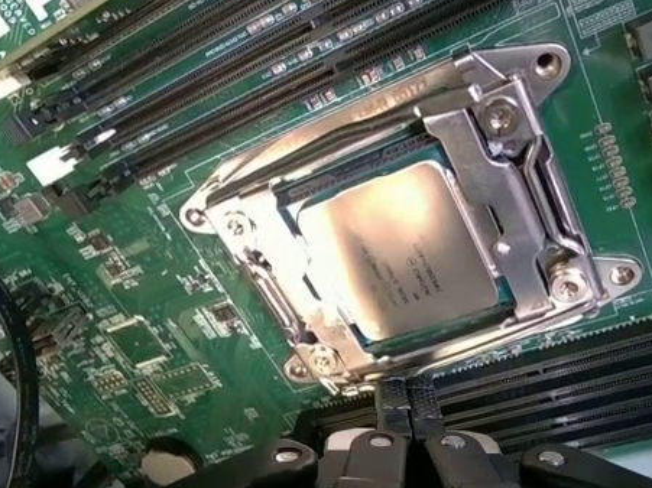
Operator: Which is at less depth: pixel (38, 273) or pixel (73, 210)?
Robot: pixel (73, 210)
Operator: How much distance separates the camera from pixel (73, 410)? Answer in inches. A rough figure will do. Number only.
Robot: 8
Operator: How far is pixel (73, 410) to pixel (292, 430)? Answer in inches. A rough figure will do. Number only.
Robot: 3
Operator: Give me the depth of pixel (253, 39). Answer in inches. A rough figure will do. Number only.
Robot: 5
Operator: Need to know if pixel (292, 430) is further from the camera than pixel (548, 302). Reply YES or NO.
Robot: YES
